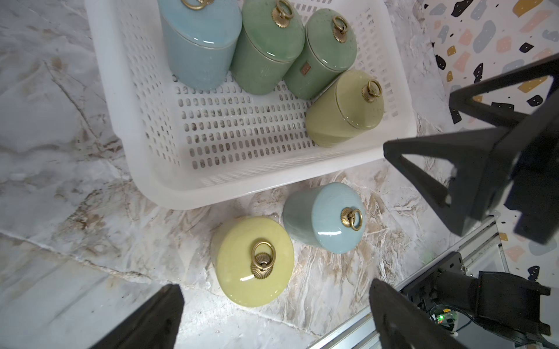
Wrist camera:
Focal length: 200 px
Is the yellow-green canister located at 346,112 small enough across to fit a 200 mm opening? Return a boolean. True
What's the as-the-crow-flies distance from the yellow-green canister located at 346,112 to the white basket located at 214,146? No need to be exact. 177 mm.
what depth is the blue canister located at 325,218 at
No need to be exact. 219 mm.
